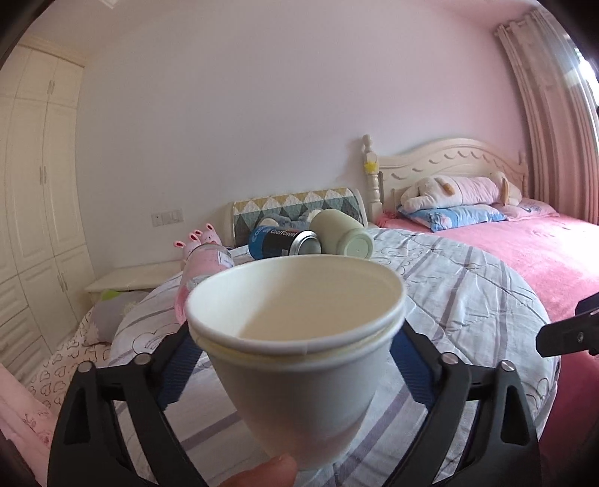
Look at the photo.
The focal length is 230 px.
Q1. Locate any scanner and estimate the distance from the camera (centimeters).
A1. Not found

Q2. From where this photo was taken, how far away is the white paper cup near 300,356? Measure in centimeters.
A2. 4.6 cm

Q3. Where in the image can you see the striped quilt?
A3. 468,292

